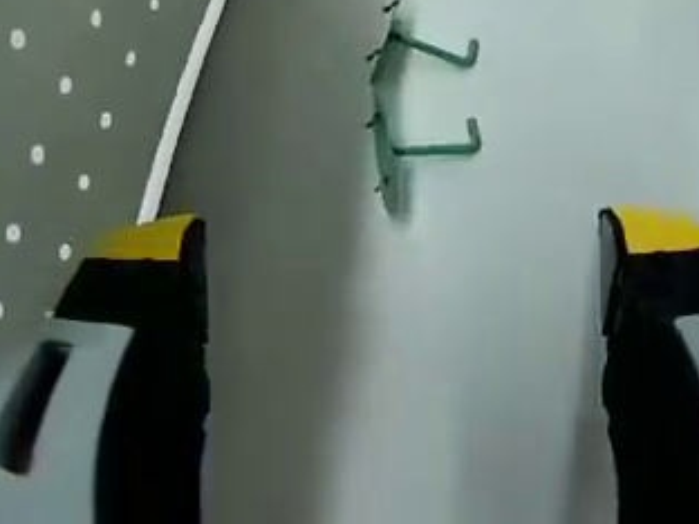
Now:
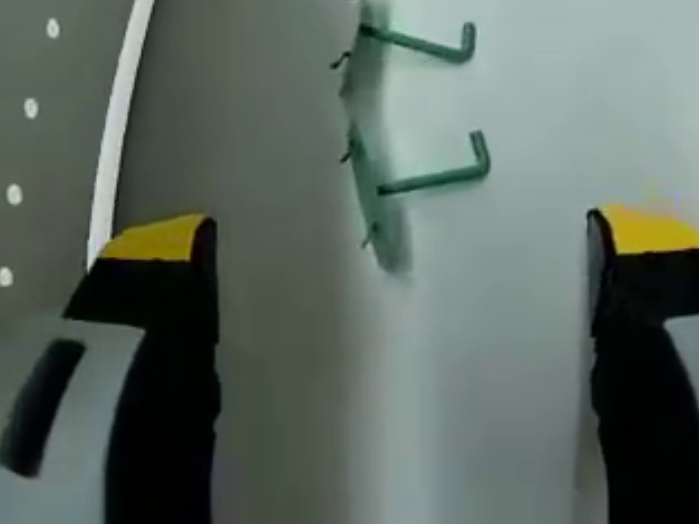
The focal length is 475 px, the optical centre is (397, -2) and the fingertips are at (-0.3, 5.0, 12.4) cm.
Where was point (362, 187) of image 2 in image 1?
[380, 147]
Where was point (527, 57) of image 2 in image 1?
[520, 67]
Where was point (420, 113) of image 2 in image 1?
[430, 100]
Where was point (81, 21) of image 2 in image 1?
[124, 16]
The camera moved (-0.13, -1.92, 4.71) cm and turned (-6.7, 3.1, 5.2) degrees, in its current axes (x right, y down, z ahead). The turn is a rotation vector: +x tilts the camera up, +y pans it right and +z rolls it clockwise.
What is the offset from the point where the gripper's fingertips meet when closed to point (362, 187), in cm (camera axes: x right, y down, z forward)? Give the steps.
Same point in image 1: (380, 147)
Lens distortion: small
Without the rotation = (380, 147) rotated by (6.7, -3.1, -5.2) degrees = (366, 90)
Shift in y = 90 - 187 = -97 px
Pixels from centre = 90 - (-2) = 92 px
Depth = (focal length * move down - pixels from centre * move ahead) / shift = (475 * (-1.92) - 92 * 4.71) / (-97) = (-912 - 433.32) / (-97) = -1345.32 / (-97) = 13.9 cm
Right of the camera ~ -1.1 cm
Down from the camera ~ 5.8 cm
From the fingertips = (right, down, depth) - fingertips = (-1.1, 5.8, 13.9) - (-0.3, 5.0, 12.4) = (-0.8, 0.8, 1.5) cm
Between the fingers? maybe
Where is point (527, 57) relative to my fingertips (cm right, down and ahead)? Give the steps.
Same point in image 1: (520, 67)
Lens distortion: small
Without the rotation = (520, 67) rotated by (6.7, -3.1, -5.2) degrees = (495, 1)
Shift in y = 1 - 57 = -56 px
Pixels from centre = 1 - (-2) = 3 px
Depth = (focal length * move down - pixels from centre * move ahead) / shift = (475 * (-1.92) - 3 * 4.71) / (-56) = (-912 - 14.13) / (-56) = -926.13 / (-56) = 16.5 cm
Right of the camera ~ 4.7 cm
Down from the camera ~ 2.1 cm
From the fingertips = (right, down, depth) - fingertips = (4.7, 2.1, 16.5) - (-0.3, 5.0, 12.4) = (5.0, -2.9, 4.1) cm
Between the fingers? no
